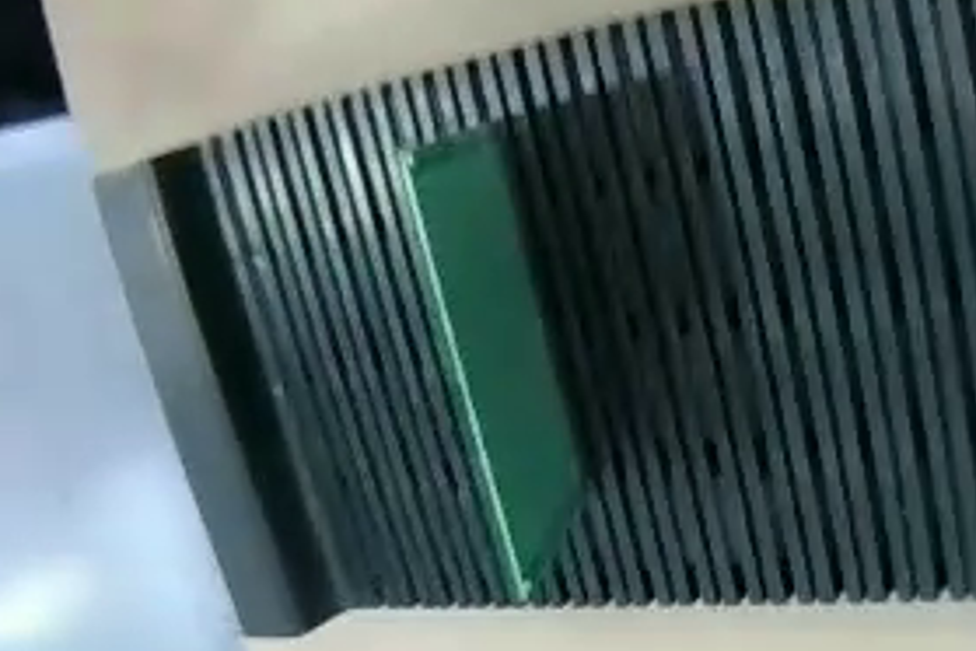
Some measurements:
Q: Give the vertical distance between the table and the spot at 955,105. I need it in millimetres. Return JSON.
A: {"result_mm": 19}
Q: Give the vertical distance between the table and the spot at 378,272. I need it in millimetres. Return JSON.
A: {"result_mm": 19}
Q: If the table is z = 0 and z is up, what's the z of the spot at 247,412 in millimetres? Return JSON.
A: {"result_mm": 31}
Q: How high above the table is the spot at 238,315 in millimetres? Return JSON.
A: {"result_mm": 24}
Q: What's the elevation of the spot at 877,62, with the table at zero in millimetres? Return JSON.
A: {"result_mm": 20}
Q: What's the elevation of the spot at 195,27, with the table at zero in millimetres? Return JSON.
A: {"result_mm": 0}
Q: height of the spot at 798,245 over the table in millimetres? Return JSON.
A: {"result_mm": 18}
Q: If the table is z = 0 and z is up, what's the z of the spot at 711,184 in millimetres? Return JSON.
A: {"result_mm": 19}
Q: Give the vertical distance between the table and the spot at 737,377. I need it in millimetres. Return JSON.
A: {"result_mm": 17}
